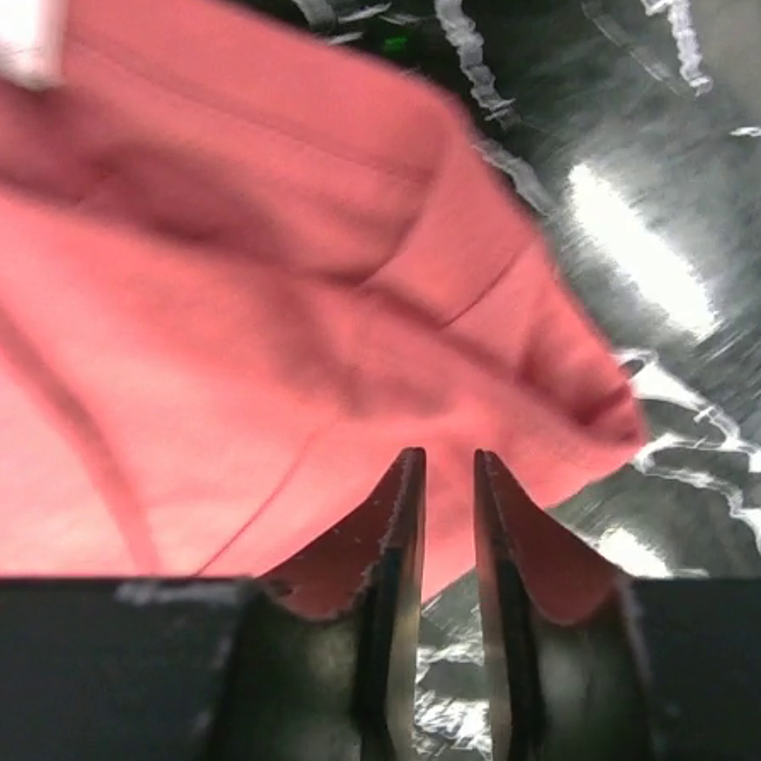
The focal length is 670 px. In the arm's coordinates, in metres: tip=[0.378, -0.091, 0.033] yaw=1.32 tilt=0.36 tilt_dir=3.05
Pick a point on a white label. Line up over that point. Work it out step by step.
White label: pixel (0, 11)
Going straight down, the gripper lands at: (451, 430)
Gap right in the image ~ -0.083 m
Gap up in the image ~ 0.090 m
Image right, in the arm's axes = (cos(yaw), sin(yaw)) = (cos(1.32), sin(1.32)) = (0.248, 0.969)
Image up, in the arm's axes = (-sin(yaw), cos(yaw)) = (-0.969, 0.248)
Move = gap right * image right + gap up * image up = -0.083 * (0.248, 0.969) + 0.090 * (-0.969, 0.248) = (-0.108, -0.058) m
Goal = tip + move = (0.378, -0.091) + (-0.108, -0.058) = (0.270, -0.149) m
Distance to move = sqrt((-0.108)**2 + (-0.058)**2) = 0.123 m
Already lined up (within 0.02 m)? 0.123 >= 0.02, so no
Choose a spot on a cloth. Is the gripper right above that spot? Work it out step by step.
Cloth: pixel (228, 269)
Going straight down, the gripper lands at: (451, 430)
Gap right in the image ~ -0.047 m
Gap up in the image ~ 0.042 m
Image right, in the arm's axes = (cos(yaw), sin(yaw)) = (cos(1.32), sin(1.32)) = (0.248, 0.969)
Image up, in the arm's axes = (-sin(yaw), cos(yaw)) = (-0.969, 0.248)
Move = gap right * image right + gap up * image up = -0.047 * (0.248, 0.969) + 0.042 * (-0.969, 0.248) = (-0.052, -0.035) m
Goal = tip + move = (0.378, -0.091) + (-0.052, -0.035) = (0.326, -0.126) m
Distance to move = sqrt((-0.052)**2 + (-0.035)**2) = 0.063 m
Lined up (within 0.02 m)? 0.063 >= 0.02, so no
